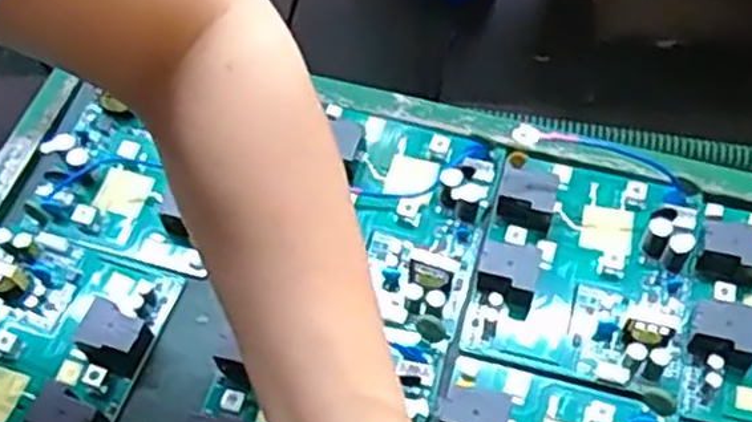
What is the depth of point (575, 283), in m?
0.451
